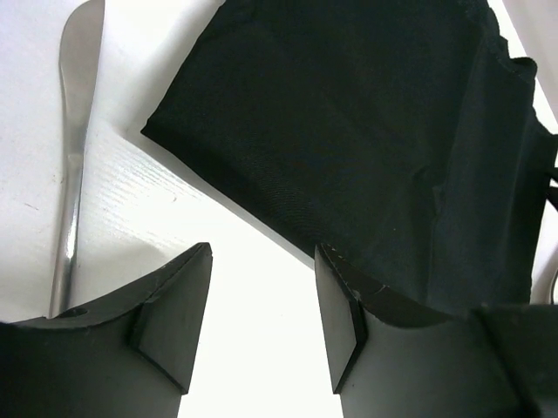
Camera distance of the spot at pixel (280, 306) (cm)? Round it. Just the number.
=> 21
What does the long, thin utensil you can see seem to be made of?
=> Shiny metal
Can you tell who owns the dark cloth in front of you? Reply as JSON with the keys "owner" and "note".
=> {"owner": null, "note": "can't tell from the photo"}
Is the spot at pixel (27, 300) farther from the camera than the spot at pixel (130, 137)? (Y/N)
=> N.
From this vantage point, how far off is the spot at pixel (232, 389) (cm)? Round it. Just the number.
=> 19
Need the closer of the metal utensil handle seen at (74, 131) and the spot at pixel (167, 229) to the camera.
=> metal utensil handle seen at (74, 131)
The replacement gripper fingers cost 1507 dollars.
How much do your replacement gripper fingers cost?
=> 1507 dollars
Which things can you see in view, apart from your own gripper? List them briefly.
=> Dark cloth, silver utensil, white surface
